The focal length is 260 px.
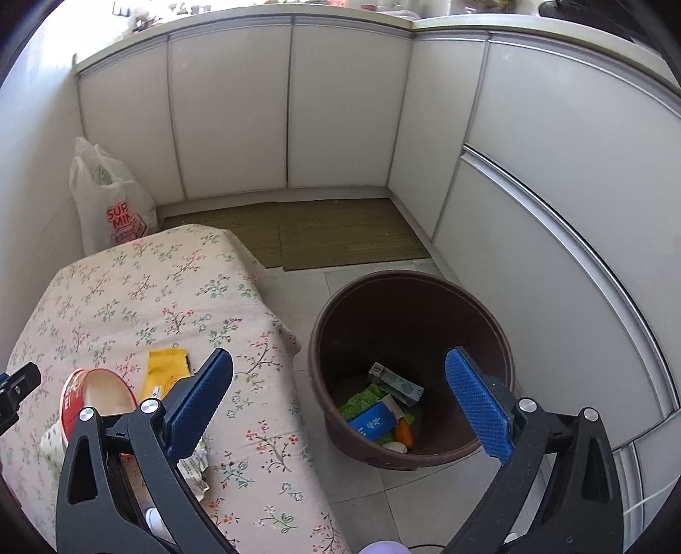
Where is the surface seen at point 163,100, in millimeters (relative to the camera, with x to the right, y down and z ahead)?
(-578, -579, 559)

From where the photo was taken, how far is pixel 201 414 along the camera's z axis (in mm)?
74

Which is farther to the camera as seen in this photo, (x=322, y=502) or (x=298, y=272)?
(x=298, y=272)

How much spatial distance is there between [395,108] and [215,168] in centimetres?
68.2

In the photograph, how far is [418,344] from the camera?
443mm

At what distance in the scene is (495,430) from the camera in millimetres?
61

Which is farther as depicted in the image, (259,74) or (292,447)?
(259,74)

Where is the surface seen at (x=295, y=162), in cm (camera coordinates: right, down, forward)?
(-16.1, -41.8, 87.5)

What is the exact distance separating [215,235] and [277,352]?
27.1 centimetres

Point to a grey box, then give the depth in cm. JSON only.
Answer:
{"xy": [398, 384], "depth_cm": 47.9}

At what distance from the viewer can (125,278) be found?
0.347 m

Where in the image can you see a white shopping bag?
(111, 205)

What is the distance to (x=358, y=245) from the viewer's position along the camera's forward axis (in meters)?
0.866

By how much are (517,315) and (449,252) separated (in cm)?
28.4

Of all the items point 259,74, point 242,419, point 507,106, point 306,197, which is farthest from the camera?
point 306,197

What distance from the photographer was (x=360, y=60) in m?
0.639

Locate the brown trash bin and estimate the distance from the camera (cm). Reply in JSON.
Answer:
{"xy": [426, 290], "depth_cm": 37.4}

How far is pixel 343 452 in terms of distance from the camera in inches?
16.62

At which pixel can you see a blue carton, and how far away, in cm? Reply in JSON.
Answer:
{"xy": [373, 422], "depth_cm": 41.2}

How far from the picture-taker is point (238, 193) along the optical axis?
91.7 cm

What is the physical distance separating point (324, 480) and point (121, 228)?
36.07 inches
